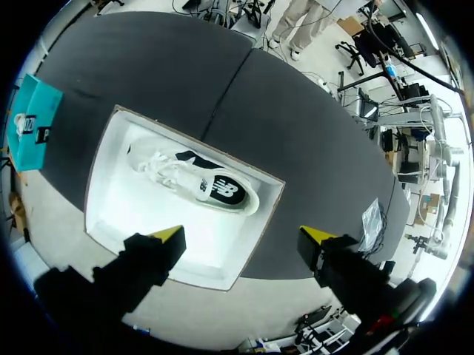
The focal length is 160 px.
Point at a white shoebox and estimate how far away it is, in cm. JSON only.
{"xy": [127, 205], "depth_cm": 31.0}
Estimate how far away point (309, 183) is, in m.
0.449
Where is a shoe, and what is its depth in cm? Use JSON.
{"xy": [200, 180], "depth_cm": 27.6}
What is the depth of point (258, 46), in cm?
108.6
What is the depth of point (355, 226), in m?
0.557
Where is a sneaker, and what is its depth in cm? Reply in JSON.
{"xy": [295, 55], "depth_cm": 118.9}
